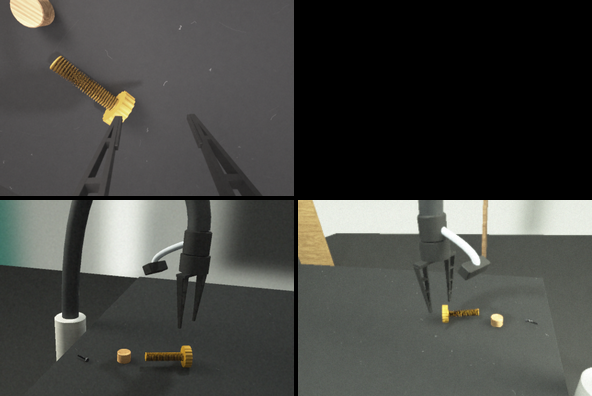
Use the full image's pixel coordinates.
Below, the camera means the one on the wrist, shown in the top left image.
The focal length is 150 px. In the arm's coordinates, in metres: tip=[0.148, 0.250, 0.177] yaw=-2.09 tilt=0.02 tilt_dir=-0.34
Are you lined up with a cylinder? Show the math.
Cylinder: pixel (31, 9)
Where the gripper would land: (150, 80)
Offset right in the image ~ -0.116 m
Offset up in the image ~ 0.088 m
Image right, in the arm's axes = (cos(yaw), sin(yaw)) = (cos(-2.09), sin(-2.09)) = (-0.496, -0.868)
Image up, in the arm's axes = (-sin(yaw), cos(yaw)) = (0.868, -0.496)
Move = offset right * image right + offset up * image up = -0.116 * (-0.496, -0.868) + 0.088 * (0.868, -0.496) = (0.134, 0.057) m
New position = tip + move = (0.148, 0.250) + (0.134, 0.057) = (0.282, 0.307) m
Distance to move = sqrt(0.134**2 + 0.057**2) = 0.146 m
Lined up (within 0.02 m)? 0.146 >= 0.02, so no
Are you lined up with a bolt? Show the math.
Bolt: pixel (96, 91)
Where the gripper would land: (150, 80)
Offset right in the image ~ -0.067 m
Offset up in the image ~ 0.000 m
Image right, in the arm's axes = (cos(yaw), sin(yaw)) = (cos(-2.09), sin(-2.09)) = (-0.496, -0.868)
Image up, in the arm's axes = (-sin(yaw), cos(yaw)) = (0.868, -0.496)
Move = offset right * image right + offset up * image up = -0.067 * (-0.496, -0.868) + 0.000 * (0.868, -0.496) = (0.033, 0.058) m
New position = tip + move = (0.148, 0.250) + (0.033, 0.058) = (0.181, 0.308) m
Distance to move = sqrt(0.033**2 + 0.058**2) = 0.067 m
Lined up (within 0.02 m)? 0.067 >= 0.02, so no
